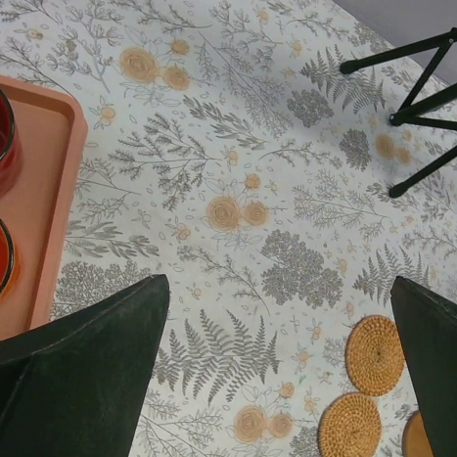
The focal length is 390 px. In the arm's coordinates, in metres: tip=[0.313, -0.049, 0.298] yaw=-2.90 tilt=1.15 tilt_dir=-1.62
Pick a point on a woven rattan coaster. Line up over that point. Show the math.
Woven rattan coaster: at (348, 433)
Spot straight below the gripper: (136, 299)
Error right in the picture ~ 0.269 m
Error up in the picture ~ -0.163 m
Picture right, in the arm's axes = (cos(yaw), sin(yaw)) = (cos(-2.90), sin(-2.90)) = (-0.971, -0.239)
Picture up, in the arm's axes = (-sin(yaw), cos(yaw)) = (0.239, -0.971)
Move = error right * picture right + error up * picture up = 0.269 * (-0.971, -0.239) + (-0.163) * (0.239, -0.971) = (-0.300, 0.094) m
New position = tip + move = (0.313, -0.049) + (-0.300, 0.094) = (0.013, 0.045) m
Distance to move = sqrt((-0.300)**2 + 0.094**2) = 0.314 m
Lined up to begin with (within 0.02 m)? 0.314 >= 0.02, so no
